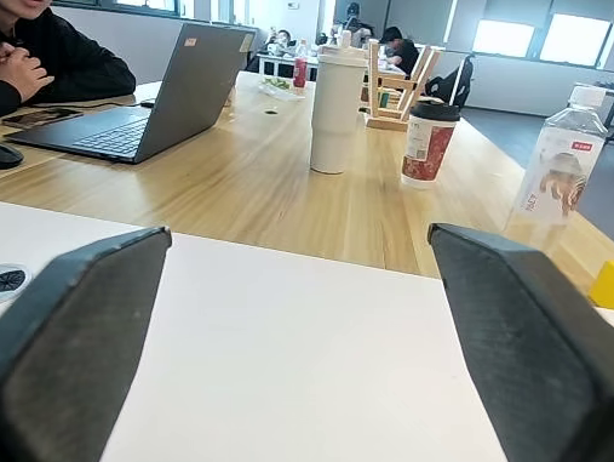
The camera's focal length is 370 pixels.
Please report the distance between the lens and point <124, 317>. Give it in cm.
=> Depth: 7.6 cm.
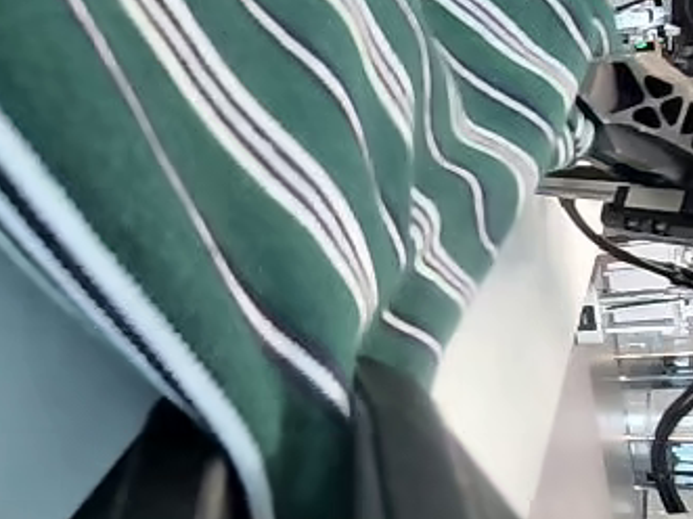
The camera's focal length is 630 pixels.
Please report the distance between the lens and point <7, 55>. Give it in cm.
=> Depth: 6.3 cm.
